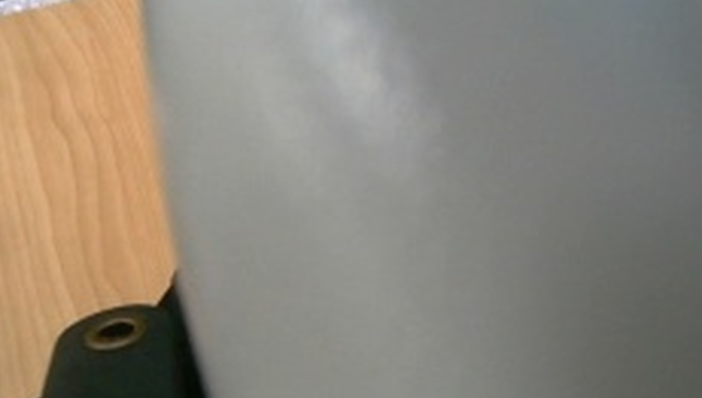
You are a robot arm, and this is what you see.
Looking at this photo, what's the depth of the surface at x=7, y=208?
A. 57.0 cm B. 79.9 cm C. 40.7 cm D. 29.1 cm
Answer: C. 40.7 cm
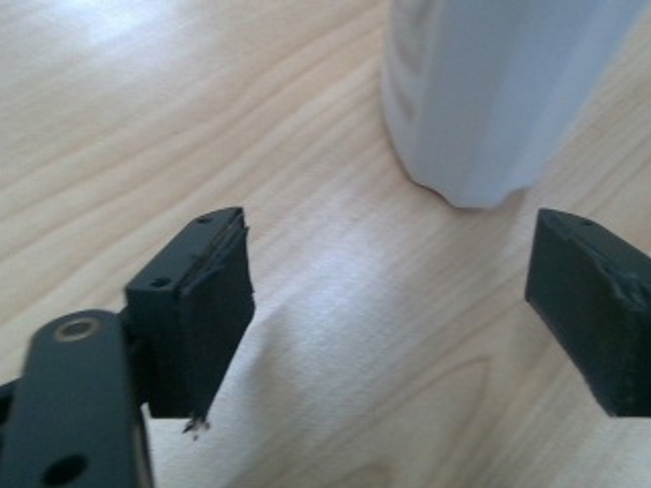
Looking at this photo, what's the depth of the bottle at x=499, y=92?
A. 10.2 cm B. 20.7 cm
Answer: A. 10.2 cm
